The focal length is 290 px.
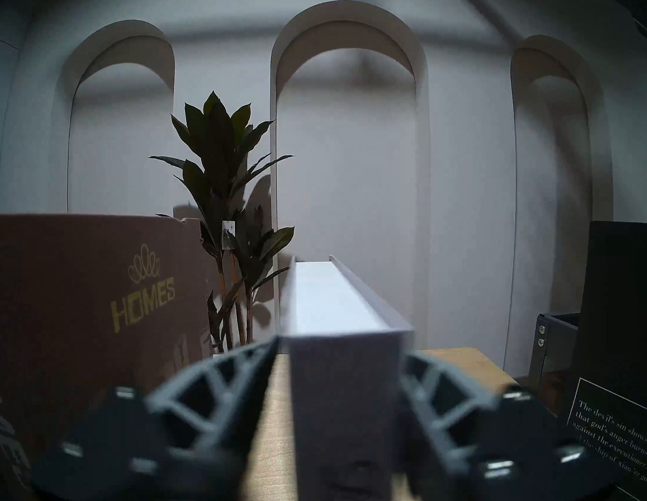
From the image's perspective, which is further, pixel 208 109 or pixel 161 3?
pixel 161 3

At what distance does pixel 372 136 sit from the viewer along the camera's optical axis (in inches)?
62.40

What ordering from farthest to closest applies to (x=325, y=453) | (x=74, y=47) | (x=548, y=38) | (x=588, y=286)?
(x=548, y=38) > (x=74, y=47) > (x=588, y=286) > (x=325, y=453)

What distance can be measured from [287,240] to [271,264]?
17.4 centimetres

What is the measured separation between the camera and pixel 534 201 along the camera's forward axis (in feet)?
5.420

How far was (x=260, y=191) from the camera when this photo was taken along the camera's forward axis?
139.8 cm

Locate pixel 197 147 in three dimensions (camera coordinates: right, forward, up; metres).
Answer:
(-0.489, 1.086, 0.400)

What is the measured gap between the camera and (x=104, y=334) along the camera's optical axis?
0.337 feet

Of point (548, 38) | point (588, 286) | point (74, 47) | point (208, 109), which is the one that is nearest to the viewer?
point (588, 286)

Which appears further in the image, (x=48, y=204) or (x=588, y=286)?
(x=48, y=204)

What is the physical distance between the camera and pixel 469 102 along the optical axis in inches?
55.32

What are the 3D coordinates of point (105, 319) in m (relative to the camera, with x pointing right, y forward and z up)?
(-0.087, 0.105, -0.027)

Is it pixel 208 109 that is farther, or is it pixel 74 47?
pixel 74 47

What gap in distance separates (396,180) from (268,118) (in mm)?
755

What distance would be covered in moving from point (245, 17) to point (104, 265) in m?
1.736

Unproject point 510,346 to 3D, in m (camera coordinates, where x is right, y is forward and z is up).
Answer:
(1.208, 1.704, -0.616)

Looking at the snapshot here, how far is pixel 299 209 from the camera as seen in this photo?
5.278 feet

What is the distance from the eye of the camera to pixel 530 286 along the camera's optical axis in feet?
5.536

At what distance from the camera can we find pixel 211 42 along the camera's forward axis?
1331 mm

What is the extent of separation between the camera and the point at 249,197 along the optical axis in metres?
1.398

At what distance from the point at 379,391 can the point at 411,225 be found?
164.0cm

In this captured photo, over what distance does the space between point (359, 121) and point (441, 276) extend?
0.953 meters

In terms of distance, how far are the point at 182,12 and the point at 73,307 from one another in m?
1.888
